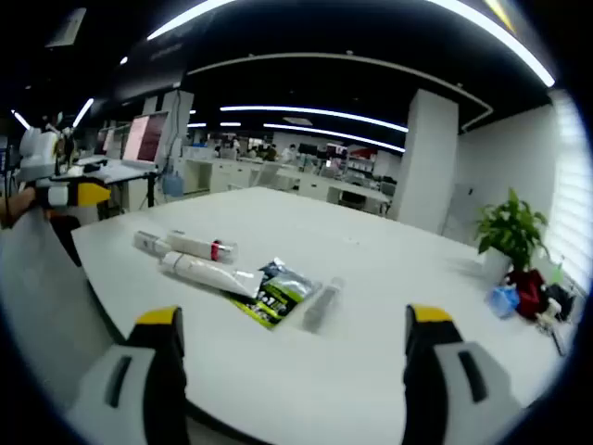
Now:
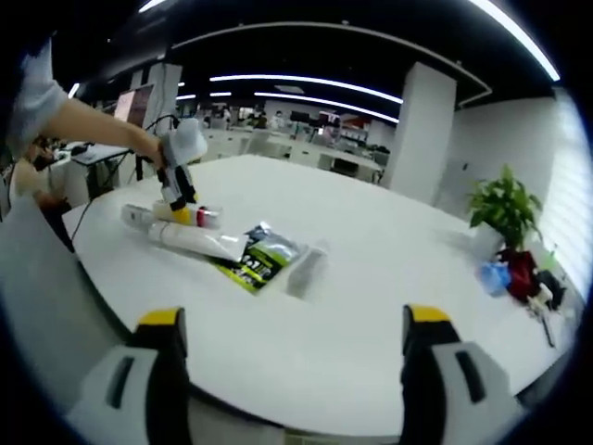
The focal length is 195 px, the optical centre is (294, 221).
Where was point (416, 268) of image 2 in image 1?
[426, 299]
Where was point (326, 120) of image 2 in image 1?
[334, 152]
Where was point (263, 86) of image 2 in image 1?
[272, 118]
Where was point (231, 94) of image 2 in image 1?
[240, 124]
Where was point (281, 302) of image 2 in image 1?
[295, 338]
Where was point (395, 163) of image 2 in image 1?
[402, 193]
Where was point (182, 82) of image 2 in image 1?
[194, 110]
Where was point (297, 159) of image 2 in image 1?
[306, 192]
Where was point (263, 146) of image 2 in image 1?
[272, 178]
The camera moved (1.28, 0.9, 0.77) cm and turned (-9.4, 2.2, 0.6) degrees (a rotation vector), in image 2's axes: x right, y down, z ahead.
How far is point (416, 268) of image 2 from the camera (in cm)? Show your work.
In image 1: (426, 299)
Lens distortion: too large to triangulate
Estimated depth ≈ 36.9 cm
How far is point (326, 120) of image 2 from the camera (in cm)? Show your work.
In image 1: (334, 152)
Lens distortion: too large to triangulate
Estimated depth ≈ 459.6 cm
